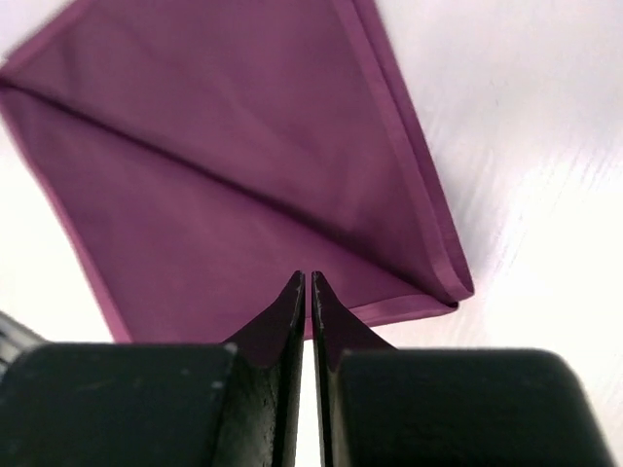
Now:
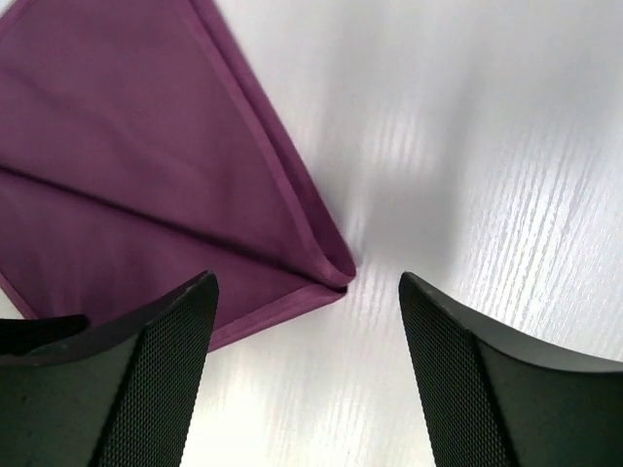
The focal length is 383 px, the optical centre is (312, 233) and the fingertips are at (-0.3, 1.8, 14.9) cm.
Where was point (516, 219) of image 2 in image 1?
out of view
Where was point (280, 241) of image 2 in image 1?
[393, 242]
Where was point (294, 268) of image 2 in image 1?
[400, 270]
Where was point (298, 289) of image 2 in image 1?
[406, 295]
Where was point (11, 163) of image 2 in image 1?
[94, 116]
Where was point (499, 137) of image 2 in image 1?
out of view
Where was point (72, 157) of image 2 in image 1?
[163, 116]
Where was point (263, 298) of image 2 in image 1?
[363, 294]
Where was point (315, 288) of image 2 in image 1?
[426, 298]
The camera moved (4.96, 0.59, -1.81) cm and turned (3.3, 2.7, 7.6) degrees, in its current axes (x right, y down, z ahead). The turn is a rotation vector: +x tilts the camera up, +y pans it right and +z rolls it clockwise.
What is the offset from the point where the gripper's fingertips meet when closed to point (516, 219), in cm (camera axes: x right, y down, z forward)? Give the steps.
In image 1: out of view, so can't triangulate
Depth by eye ≈ 17.3 cm
Right of the camera = (x - centre x) · depth / focal length = (516 - 312) · 17.3 / 383 = 9.2 cm
Down from the camera = (y - centre y) · depth / focal length = (219 - 233) · 17.3 / 383 = -0.6 cm
Offset = (right, down, depth) - fingertips = (9.2, -0.6, 17.3) - (-0.3, 1.8, 14.9) = (9.5, -2.4, 2.4) cm
Between the fingers? no
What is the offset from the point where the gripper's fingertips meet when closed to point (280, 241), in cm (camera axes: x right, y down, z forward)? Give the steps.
In image 1: (393, 242)
Lens distortion: small
Without the rotation = (393, 242) rotated by (-3.3, -2.7, -7.6) degrees = (376, 254)
Disparity in x = 376 - 280 = 96 px
Pixels from centre = 376 - 312 = 64 px
Depth = (focal length · move right - pixels from centre · move ahead) / disparity = (383 · 4.96 - 64 · (-1.81)) / 96 = (1899.68 - (-115.84)) / 96 = 2015.52 / 96 = 21.0 cm
Right of the camera = (x - centre x) · depth / focal length = (280 - 312) · 21.0 / 383 = -1.8 cm
Down from the camera = (y - centre y) · depth / focal length = (241 - 233) · 21.0 / 383 = 0.4 cm
Offset = (right, down, depth) - fingertips = (-1.8, 0.4, 21.0) - (-0.3, 1.8, 14.9) = (-1.5, -1.4, 6.1) cm
Between the fingers? no
